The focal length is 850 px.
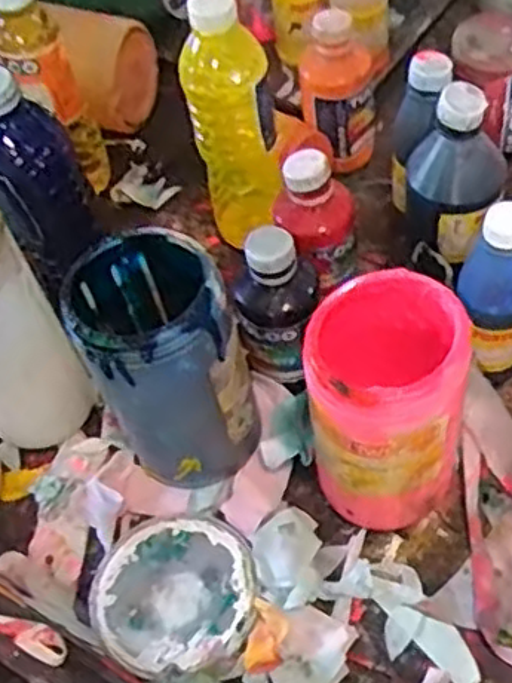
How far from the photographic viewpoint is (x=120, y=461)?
633mm

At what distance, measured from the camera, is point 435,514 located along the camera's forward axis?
574mm

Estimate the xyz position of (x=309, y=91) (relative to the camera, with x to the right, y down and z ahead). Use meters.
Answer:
(0.046, -0.203, 0.738)

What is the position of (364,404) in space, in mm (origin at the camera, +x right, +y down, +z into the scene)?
(58, 34, 452)

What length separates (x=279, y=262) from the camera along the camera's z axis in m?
0.57

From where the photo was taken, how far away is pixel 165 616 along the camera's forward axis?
0.56 meters

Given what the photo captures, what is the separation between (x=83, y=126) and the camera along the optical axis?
0.76 metres

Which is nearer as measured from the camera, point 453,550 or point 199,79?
point 453,550

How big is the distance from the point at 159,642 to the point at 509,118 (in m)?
0.51

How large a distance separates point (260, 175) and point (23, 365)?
0.24m

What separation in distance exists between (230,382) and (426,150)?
21.4cm

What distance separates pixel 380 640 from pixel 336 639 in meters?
0.03

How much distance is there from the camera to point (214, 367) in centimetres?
52.8

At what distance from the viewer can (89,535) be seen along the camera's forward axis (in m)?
0.61

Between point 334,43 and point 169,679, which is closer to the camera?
point 169,679

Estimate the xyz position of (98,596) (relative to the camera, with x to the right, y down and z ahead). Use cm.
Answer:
(-10.8, 17.5, 57.5)

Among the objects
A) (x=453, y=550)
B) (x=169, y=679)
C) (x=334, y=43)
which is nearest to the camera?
(x=169, y=679)

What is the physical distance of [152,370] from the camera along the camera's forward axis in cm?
50.5

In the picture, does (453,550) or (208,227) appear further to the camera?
(208,227)

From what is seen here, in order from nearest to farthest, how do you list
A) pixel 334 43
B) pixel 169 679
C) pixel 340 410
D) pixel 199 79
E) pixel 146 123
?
pixel 340 410 → pixel 169 679 → pixel 199 79 → pixel 334 43 → pixel 146 123

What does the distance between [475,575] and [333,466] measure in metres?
0.12

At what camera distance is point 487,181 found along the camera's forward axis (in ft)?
1.96

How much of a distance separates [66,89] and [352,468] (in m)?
0.41
